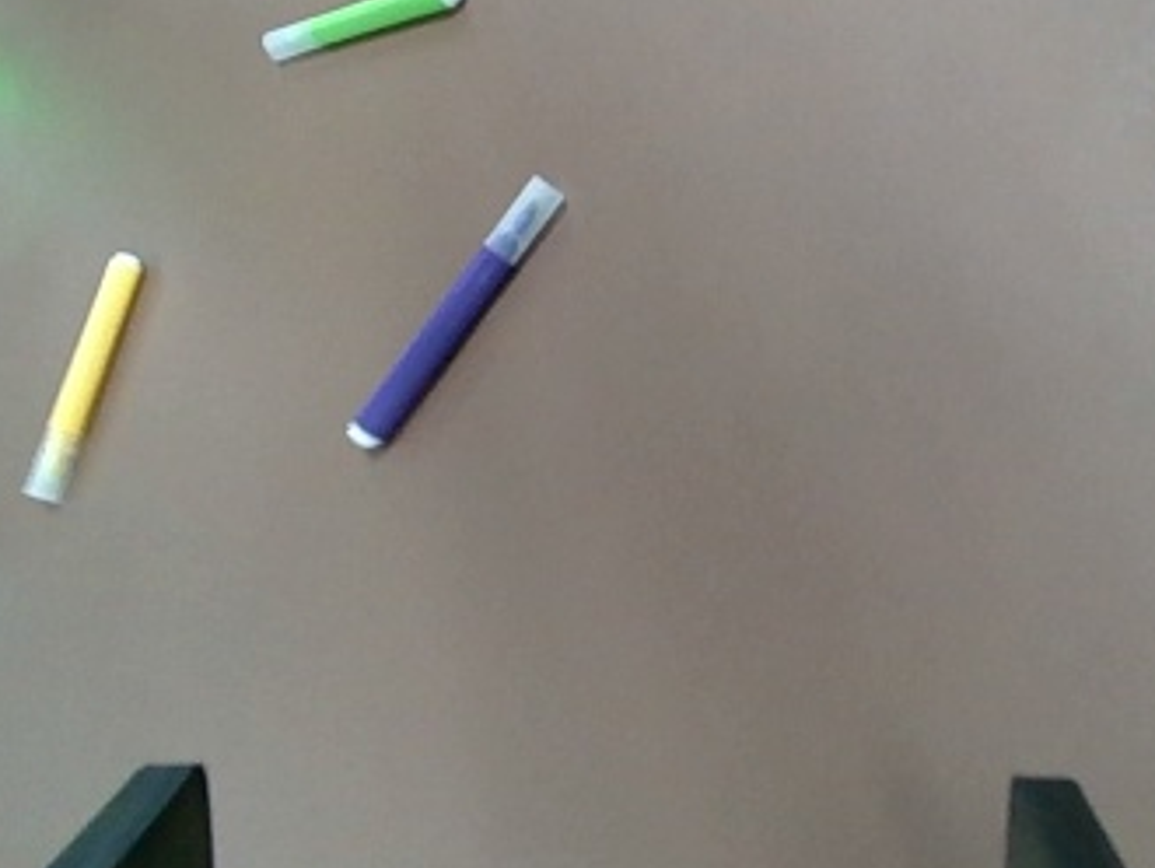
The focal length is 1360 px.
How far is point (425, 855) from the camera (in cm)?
46.5
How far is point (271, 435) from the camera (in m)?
0.60
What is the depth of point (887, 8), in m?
0.50
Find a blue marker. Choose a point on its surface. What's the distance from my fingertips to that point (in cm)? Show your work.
Where the fingertips would meet: at (622, 807), depth ≈ 16.4 cm
Blue marker: at (537, 204), depth ≈ 55.0 cm
Ahead = object depth - fingertip depth = 55.0 - 16.4 = 38.6 cm
Right of the fingertips ≈ -6.0 cm
Down from the fingertips ≈ -10.4 cm
Total distance = √(ahead² + right² + down²) = √(38.6² + (-6.0)² + (-10.4)²) = 40.4 cm
